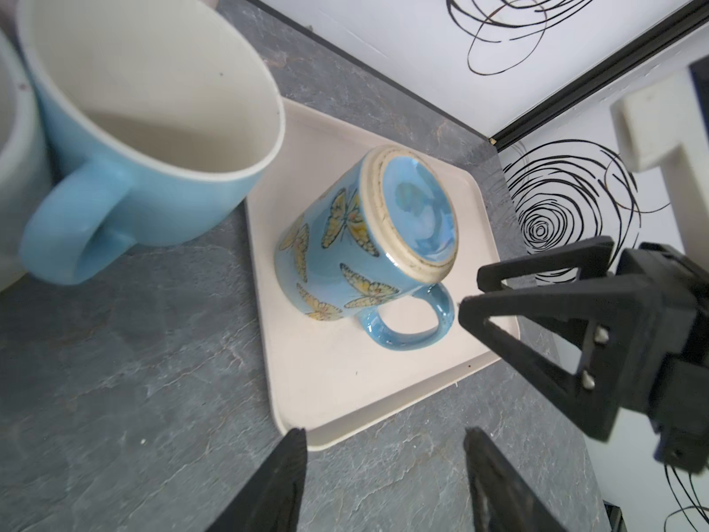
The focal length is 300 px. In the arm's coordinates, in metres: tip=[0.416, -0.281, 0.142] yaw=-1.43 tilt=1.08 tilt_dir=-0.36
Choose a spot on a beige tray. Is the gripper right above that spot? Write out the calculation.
Beige tray: at (341, 383)
Spot straight below the gripper: (238, 431)
Gap right in the image: about 0.073 m
Gap up in the image: about 0.030 m
Image right, in the arm's axes = (cos(yaw), sin(yaw)) = (cos(-1.43), sin(-1.43)) = (0.140, -0.990)
Image up, in the arm's axes = (-sin(yaw), cos(yaw)) = (0.990, 0.140)
Move = gap right * image right + gap up * image up = 0.073 * (0.140, -0.990) + 0.030 * (0.990, 0.140) = (0.040, -0.068) m
New position = tip + move = (0.416, -0.281) + (0.040, -0.068) = (0.456, -0.349) m
Distance to move = sqrt(0.040^2 + (-0.068)^2) = 0.079 m
Lined up (within 0.02 m)? 0.079 >= 0.02, so no
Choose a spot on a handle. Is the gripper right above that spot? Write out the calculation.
Handle: at (441, 303)
Spot straight below the gripper: (238, 431)
Gap right in the image: about 0.087 m
Gap up in the image: about 0.072 m
Image right, in the arm's axes = (cos(yaw), sin(yaw)) = (cos(-1.43), sin(-1.43)) = (0.140, -0.990)
Image up, in the arm's axes = (-sin(yaw), cos(yaw)) = (0.990, 0.140)
Move = gap right * image right + gap up * image up = 0.087 * (0.140, -0.990) + 0.072 * (0.990, 0.140) = (0.083, -0.076) m
New position = tip + move = (0.416, -0.281) + (0.083, -0.076) = (0.499, -0.357) m
Distance to move = sqrt(0.083^2 + (-0.076)^2) = 0.113 m
Lined up (within 0.02 m)? 0.113 >= 0.02, so no
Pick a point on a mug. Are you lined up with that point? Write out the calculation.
Mug: at (161, 100)
Spot straight below the gripper: (238, 431)
Gap right in the image: about -0.084 m
Gap up in the image: about 0.149 m
Image right, in the arm's axes = (cos(yaw), sin(yaw)) = (cos(-1.43), sin(-1.43)) = (0.140, -0.990)
Image up, in the arm's axes = (-sin(yaw), cos(yaw)) = (0.990, 0.140)
Move = gap right * image right + gap up * image up = -0.084 * (0.140, -0.990) + 0.149 * (0.990, 0.140) = (0.136, 0.104) m
New position = tip + move = (0.416, -0.281) + (0.136, 0.104) = (0.552, -0.177) m
Distance to move = sqrt(0.136^2 + 0.104^2) = 0.171 m
Lined up (within 0.02 m)? 0.171 >= 0.02, so no
